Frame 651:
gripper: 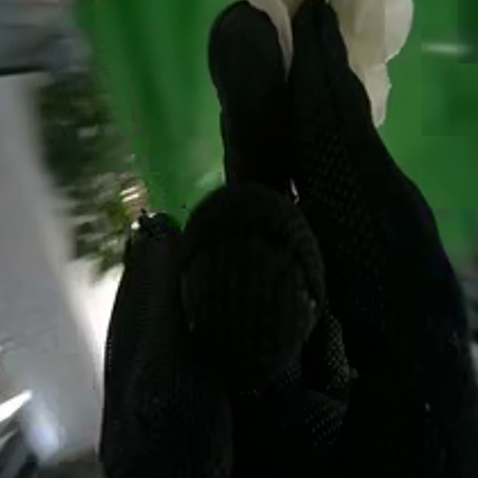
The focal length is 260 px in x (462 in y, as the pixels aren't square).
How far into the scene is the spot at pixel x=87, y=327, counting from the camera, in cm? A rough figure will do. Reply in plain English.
Its depth is about 271 centimeters.
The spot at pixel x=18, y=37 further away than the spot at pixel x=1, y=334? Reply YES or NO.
NO
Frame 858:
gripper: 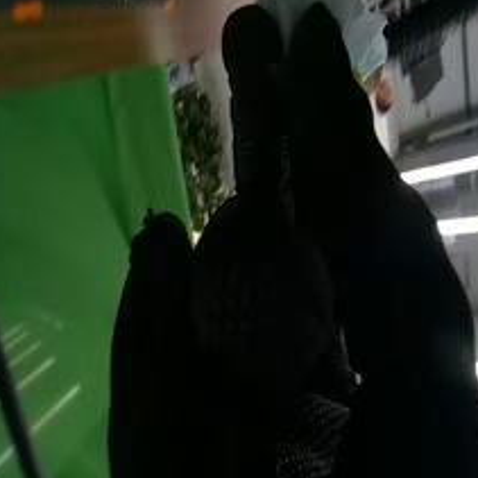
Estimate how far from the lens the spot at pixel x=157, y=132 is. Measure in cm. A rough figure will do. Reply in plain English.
The depth is 135 centimeters.
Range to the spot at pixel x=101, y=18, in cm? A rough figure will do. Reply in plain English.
About 32 centimeters from the camera.
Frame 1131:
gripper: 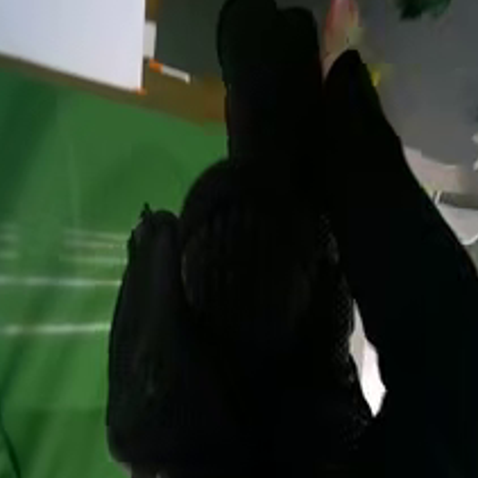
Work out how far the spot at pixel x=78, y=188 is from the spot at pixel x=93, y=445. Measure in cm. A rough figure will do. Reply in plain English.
70 centimeters
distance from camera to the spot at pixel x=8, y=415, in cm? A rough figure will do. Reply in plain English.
Roughly 107 centimeters.
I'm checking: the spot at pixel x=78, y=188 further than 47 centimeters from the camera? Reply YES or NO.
YES
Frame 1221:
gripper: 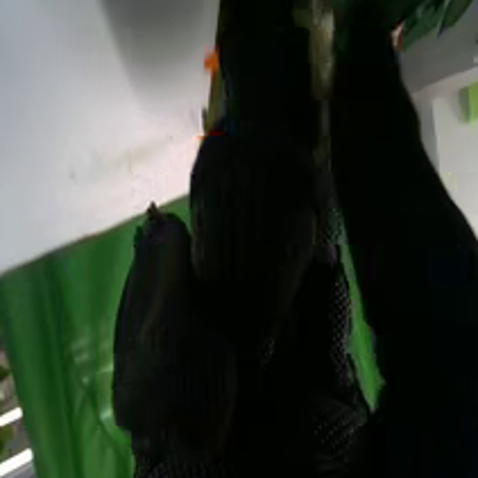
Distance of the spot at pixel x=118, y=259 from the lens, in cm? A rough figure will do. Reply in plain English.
I'd estimate 131 centimeters.
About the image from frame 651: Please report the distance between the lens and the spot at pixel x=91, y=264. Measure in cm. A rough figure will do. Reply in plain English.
I'd estimate 278 centimeters.
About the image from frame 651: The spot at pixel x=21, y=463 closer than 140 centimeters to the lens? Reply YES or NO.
NO
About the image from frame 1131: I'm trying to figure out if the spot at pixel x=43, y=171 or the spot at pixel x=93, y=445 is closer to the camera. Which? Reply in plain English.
the spot at pixel x=43, y=171
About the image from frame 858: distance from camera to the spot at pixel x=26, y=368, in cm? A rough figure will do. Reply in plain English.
About 101 centimeters from the camera.
